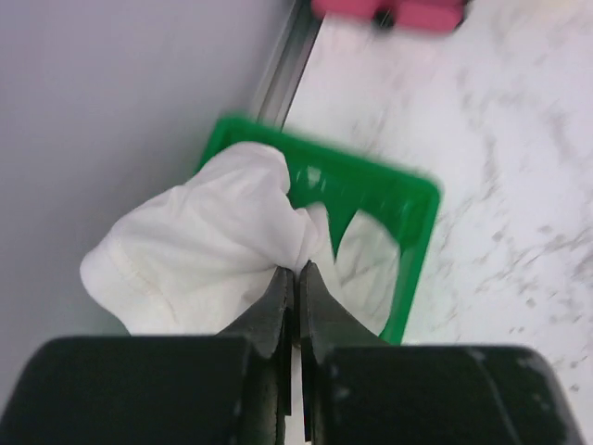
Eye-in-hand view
Q: I'd like to know which is nearer the camera: the spot at pixel 169,136 or the green bin @ 419,232.
A: spot at pixel 169,136
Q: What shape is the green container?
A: It is roughly rectangular with rounded corners.
Q: Quick check: how far is the spot at pixel 398,295 from the green bin @ 419,232, in millimetres? Number only.
A: 68
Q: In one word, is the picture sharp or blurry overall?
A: Blurry
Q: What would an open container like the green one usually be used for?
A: Holding or storing things
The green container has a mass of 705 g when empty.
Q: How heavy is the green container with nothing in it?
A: 705 g
